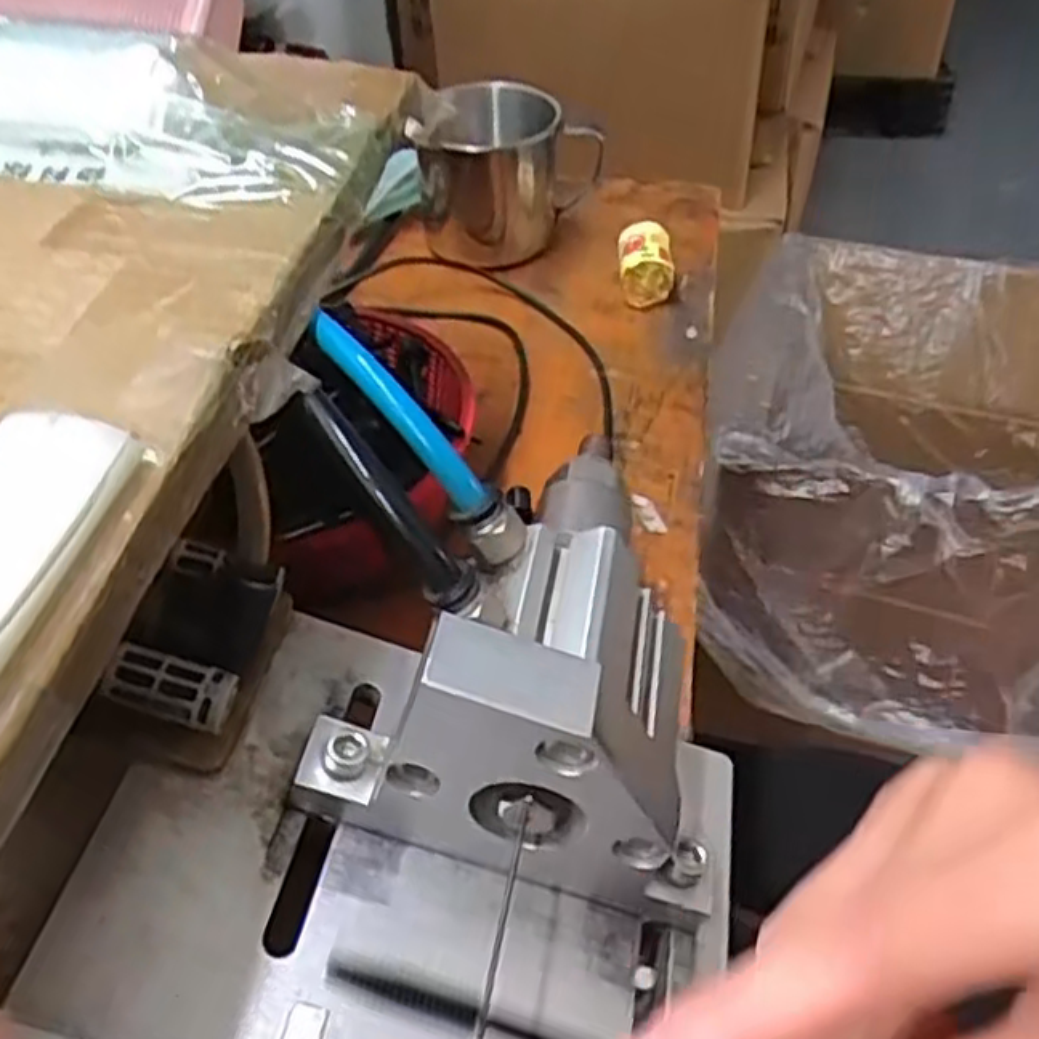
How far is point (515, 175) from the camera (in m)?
0.474
